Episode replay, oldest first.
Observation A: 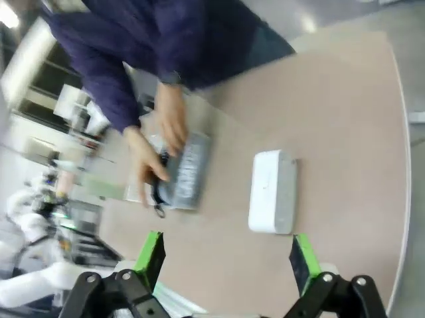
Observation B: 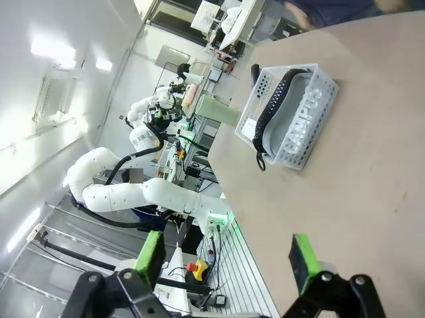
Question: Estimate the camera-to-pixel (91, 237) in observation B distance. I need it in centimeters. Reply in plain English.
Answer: I'd say 323.5 centimetres.

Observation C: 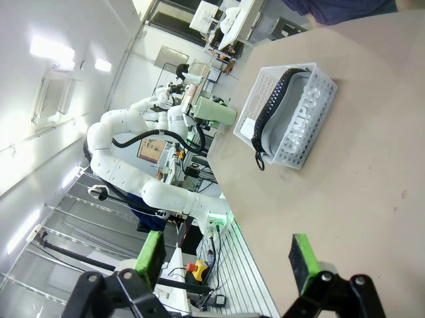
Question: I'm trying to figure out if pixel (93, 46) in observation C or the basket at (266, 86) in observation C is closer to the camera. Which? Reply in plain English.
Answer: The basket at (266, 86) in observation C, it seems.

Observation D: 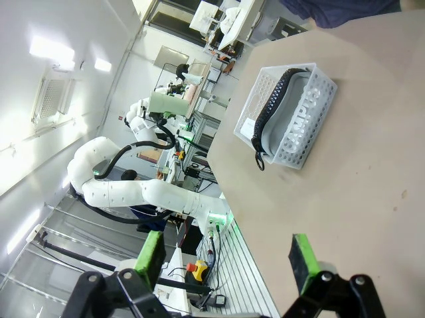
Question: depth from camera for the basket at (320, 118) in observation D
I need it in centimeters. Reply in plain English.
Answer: About 43.2 centimetres from the camera.

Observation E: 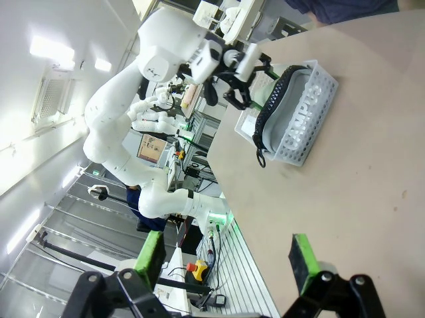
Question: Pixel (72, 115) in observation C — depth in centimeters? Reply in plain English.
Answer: Roughly 323.5 centimetres.

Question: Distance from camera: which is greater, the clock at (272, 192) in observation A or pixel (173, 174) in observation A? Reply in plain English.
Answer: Pixel (173, 174) in observation A is further away.

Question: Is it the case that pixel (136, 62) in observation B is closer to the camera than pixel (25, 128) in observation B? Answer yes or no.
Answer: no

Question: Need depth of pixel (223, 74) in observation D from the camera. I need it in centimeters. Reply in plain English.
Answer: Its depth is about 446.1 centimetres.

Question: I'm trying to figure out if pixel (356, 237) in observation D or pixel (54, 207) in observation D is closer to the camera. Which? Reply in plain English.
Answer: It's pixel (356, 237) in observation D.

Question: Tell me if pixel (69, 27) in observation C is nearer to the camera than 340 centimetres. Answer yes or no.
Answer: yes

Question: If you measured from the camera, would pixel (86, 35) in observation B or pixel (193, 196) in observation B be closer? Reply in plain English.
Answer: It's pixel (193, 196) in observation B.

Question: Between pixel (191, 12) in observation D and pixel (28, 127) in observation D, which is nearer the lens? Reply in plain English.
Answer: The nearer one is pixel (28, 127) in observation D.

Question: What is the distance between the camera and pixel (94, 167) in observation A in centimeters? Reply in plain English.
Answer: 407.3 centimetres.

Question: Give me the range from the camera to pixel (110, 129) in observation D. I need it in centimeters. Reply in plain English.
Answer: 482.0 centimetres, roughly.

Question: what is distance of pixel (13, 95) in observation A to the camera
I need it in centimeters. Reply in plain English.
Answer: 364.2 centimetres from the camera.

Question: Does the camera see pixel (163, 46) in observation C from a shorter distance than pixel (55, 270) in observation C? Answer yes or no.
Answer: no

